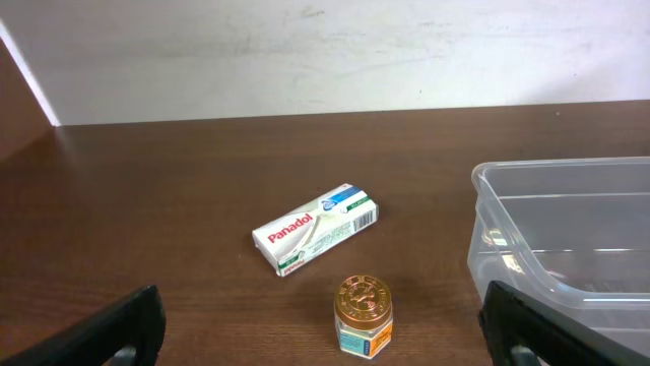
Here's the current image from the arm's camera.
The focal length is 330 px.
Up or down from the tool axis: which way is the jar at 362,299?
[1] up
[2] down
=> [2]
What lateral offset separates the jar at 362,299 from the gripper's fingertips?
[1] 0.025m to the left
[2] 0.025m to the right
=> [2]
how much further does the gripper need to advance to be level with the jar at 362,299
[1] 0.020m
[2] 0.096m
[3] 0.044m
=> [2]
